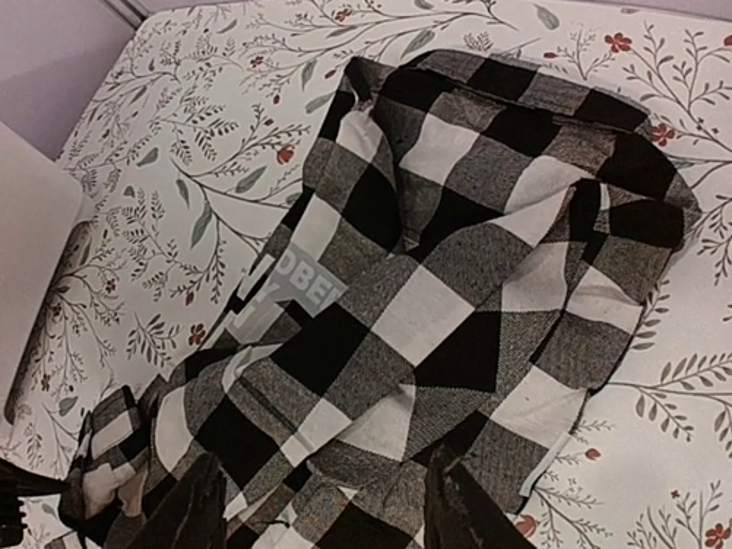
Question: I need to center on the cloth @ 471,248. Shift left or right?
Answer: right

Question: How much farther forward along the gripper's axis is the cloth @ 471,248 than the fingertips?
Answer: 13.7cm

